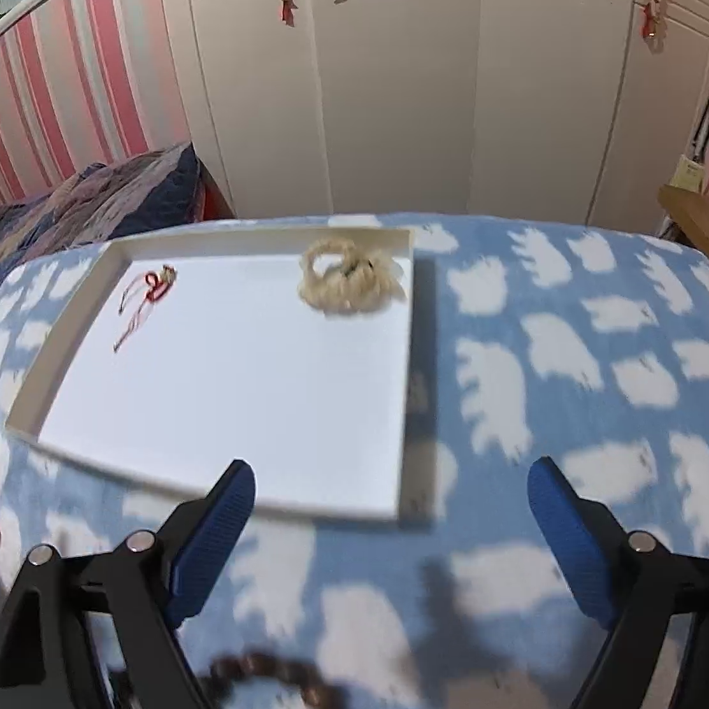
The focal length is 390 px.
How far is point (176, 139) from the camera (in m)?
1.402
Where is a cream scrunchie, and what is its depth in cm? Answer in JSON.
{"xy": [361, 283], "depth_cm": 30.2}
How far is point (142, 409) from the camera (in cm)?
25.6
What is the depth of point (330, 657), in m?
0.163
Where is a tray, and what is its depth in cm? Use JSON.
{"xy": [234, 367], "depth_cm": 28.0}
